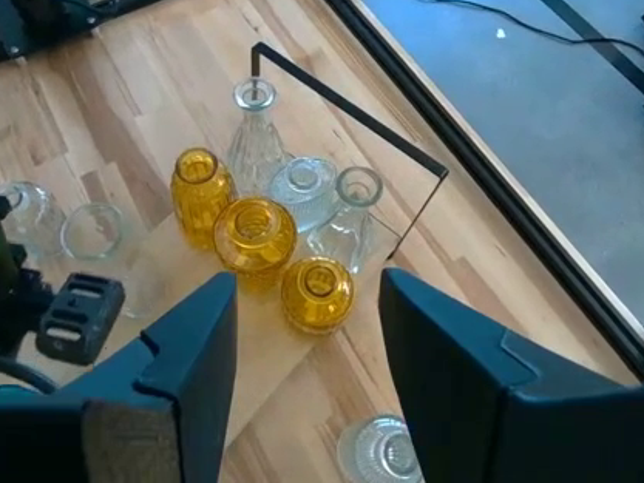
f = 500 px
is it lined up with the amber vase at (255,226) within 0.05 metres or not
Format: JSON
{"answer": false}
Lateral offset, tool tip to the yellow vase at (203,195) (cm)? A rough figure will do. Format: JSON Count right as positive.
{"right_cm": -6}
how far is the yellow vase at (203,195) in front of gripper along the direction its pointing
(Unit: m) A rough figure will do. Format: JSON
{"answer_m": 0.31}
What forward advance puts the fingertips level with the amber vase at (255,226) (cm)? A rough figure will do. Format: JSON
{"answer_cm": 29}
